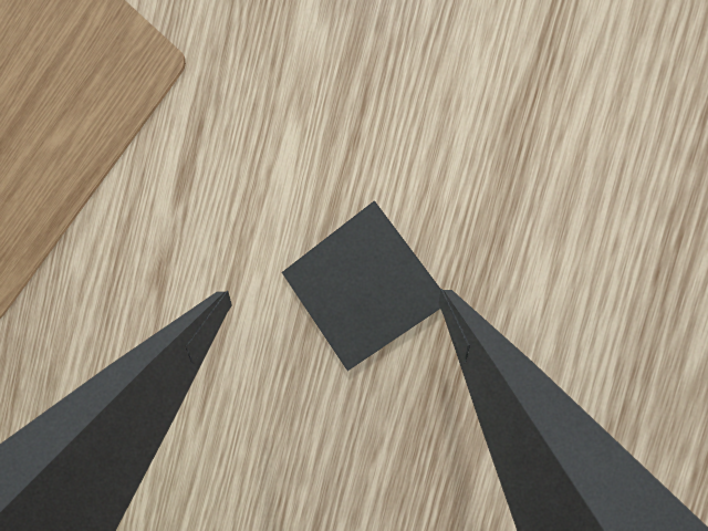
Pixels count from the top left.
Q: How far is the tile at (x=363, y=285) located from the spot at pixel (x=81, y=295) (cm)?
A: 22
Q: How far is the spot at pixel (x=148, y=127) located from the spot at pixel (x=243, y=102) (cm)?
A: 8
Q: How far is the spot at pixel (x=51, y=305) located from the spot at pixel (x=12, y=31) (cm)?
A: 23
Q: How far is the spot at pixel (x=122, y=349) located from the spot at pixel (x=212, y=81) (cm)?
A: 20
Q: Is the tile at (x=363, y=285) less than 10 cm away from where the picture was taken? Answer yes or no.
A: no
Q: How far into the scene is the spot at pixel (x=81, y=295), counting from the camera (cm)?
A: 21
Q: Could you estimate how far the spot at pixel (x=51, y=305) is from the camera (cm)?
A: 22
